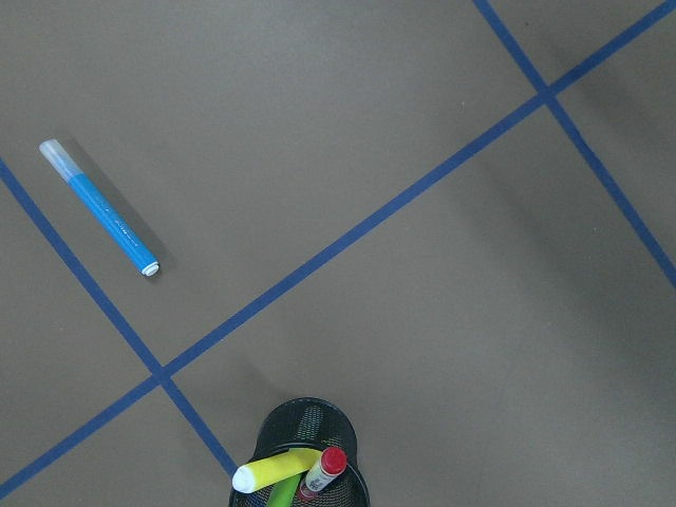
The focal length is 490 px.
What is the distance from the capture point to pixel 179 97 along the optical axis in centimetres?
40.3

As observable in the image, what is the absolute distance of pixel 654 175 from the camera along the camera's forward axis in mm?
412

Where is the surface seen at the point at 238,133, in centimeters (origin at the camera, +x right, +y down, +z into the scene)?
(-8.2, -10.1, 40.4)

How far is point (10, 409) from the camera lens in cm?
40.2

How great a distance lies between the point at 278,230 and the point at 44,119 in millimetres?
211

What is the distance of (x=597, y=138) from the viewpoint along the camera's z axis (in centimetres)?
41.1

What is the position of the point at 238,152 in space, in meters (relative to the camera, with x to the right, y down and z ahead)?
(-0.082, -0.085, 0.405)

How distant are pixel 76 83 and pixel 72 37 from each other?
3.8cm

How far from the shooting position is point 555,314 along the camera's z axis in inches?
16.19

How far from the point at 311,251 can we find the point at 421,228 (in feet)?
0.31

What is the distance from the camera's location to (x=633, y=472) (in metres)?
0.41

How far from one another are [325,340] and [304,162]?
0.15 meters

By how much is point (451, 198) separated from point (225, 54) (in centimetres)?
22.1

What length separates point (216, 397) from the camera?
0.41m

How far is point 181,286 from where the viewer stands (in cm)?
40.5

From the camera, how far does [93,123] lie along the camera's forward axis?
401mm

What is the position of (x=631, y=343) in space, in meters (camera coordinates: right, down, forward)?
(0.247, 0.075, 0.413)

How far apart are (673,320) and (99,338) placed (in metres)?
0.48
